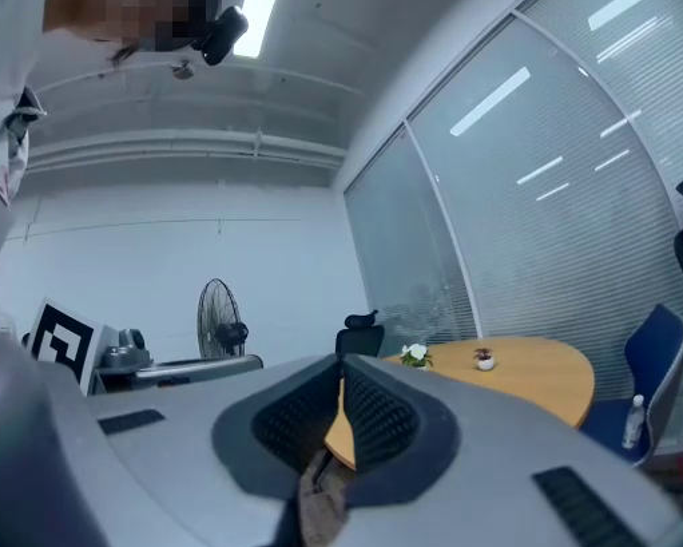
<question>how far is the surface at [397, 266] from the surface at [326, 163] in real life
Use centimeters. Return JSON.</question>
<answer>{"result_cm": 149.3}</answer>
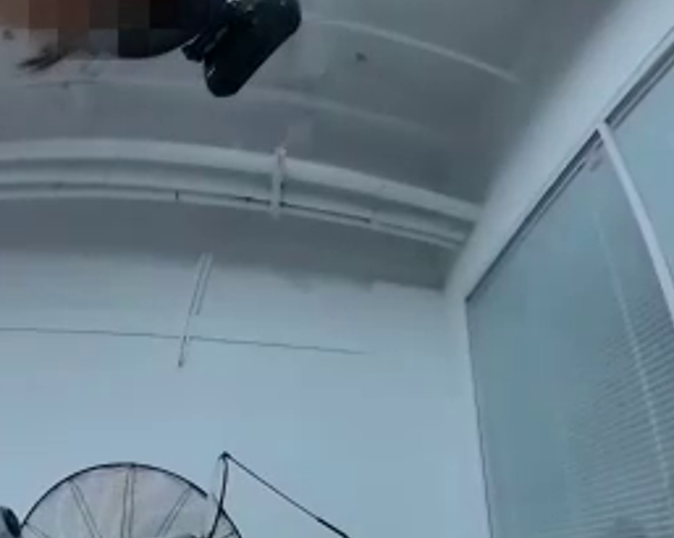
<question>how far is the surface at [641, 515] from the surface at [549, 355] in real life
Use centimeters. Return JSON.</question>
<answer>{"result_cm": 65.0}</answer>
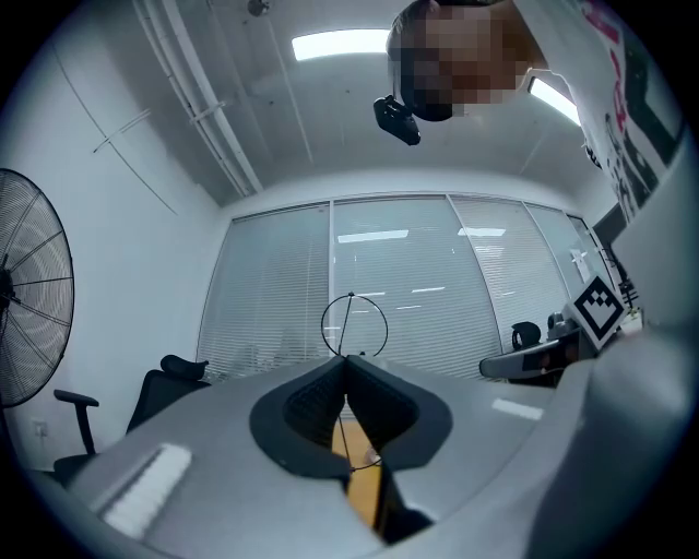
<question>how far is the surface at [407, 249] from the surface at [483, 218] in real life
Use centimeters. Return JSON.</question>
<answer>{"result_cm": 91.4}</answer>
